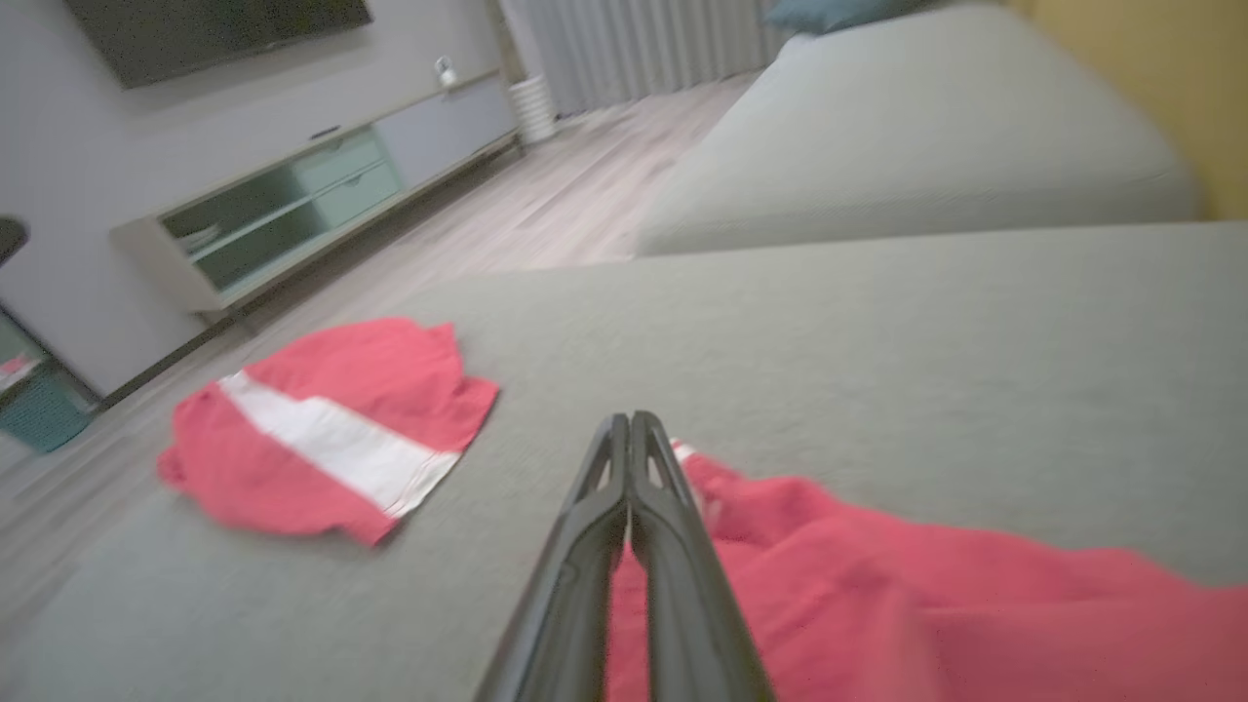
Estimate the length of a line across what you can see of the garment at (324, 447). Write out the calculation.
Real size ≈ 18.8 cm
Endpoints: (203, 508), (468, 377)
Size in the image = √((468 − 203)² + (508 − 377)²) = 296 px
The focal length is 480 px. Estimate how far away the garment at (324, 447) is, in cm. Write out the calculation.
Distance from the camera = focal length × real size ÷ size in the image = 480 × 18.8 ÷ 296 = 30.5 cm
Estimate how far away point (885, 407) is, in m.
0.20
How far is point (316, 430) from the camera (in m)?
0.30
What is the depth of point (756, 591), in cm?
13.9
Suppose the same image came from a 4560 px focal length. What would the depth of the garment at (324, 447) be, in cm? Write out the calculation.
Distance from the camera = focal length × real size ÷ size in the image = 4560 × 18.8 ÷ 296 = 289.6 cm
